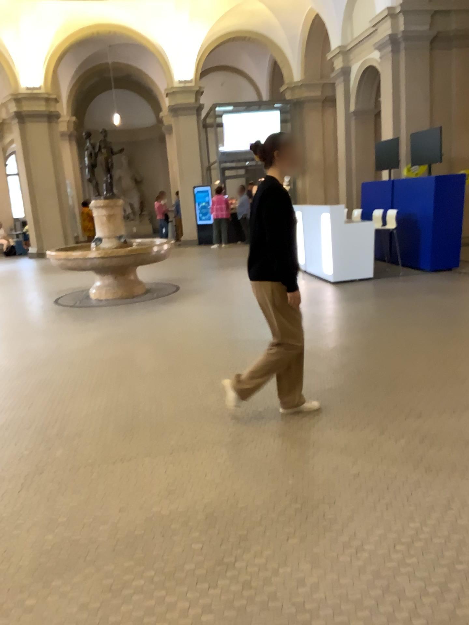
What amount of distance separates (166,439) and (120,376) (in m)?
1.33

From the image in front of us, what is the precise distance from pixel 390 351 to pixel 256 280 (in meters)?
1.94

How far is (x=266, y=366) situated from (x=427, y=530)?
1.31 metres

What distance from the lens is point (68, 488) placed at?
106 inches

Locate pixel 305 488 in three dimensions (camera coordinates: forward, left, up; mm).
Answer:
(2535, -338, -859)

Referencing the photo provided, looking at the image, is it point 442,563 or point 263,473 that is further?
point 263,473

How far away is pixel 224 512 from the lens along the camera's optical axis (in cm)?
239

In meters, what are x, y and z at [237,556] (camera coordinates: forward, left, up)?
(2.09, -0.01, -0.98)

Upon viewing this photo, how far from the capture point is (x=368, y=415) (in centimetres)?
329

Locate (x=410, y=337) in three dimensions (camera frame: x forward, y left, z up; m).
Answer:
(4.85, -1.62, -0.24)

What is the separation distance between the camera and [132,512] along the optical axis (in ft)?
8.01

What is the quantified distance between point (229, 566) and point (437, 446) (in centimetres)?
139

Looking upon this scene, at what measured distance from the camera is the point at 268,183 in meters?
2.93

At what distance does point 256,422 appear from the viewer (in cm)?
329

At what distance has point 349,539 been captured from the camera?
7.04ft

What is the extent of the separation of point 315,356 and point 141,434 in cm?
184

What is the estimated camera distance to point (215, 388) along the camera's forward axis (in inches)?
155

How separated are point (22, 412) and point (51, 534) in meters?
1.61

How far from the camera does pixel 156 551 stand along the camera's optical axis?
2158mm
